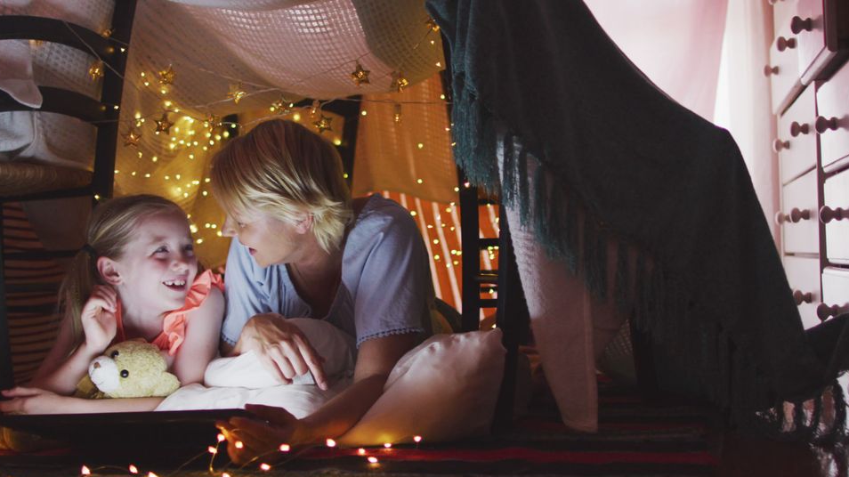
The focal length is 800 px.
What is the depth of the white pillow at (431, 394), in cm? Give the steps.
Endpoints: (338, 440), (491, 422)
Physical size ≈ 20.6 cm
Size in pixels = √((491 - 338)² + (440 - 422)²) = 154 px
Distance from the camera = focal length × physical size / size in pixels = 800 × 20.6 / 154 = 107.0 cm
